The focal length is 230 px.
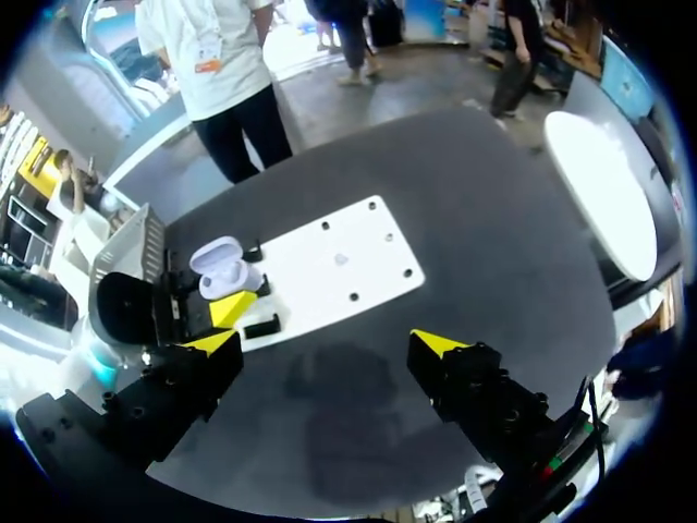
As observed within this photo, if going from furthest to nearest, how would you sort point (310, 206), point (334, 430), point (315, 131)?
point (315, 131) > point (310, 206) > point (334, 430)

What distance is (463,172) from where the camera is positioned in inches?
13.93

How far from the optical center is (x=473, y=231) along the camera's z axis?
1.022 feet

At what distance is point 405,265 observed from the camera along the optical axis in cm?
31.1

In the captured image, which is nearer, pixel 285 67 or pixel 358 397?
pixel 358 397

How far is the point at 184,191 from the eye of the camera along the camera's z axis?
5.184 ft

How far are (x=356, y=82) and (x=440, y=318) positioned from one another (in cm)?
226.0

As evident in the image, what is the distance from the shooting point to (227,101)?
589 mm

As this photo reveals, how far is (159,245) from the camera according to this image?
417mm

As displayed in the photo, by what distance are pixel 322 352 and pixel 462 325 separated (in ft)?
0.635

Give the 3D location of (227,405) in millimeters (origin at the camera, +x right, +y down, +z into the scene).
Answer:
(-172, 242, 281)

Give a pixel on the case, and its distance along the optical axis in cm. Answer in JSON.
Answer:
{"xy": [223, 267], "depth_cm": 17.0}

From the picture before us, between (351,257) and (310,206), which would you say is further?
(310,206)

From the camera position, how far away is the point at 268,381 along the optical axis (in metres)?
0.289

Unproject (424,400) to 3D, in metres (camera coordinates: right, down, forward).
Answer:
(0.116, 0.190, 0.241)

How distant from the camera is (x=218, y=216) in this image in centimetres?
43.5

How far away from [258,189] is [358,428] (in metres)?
0.455

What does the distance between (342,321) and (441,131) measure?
1.393ft
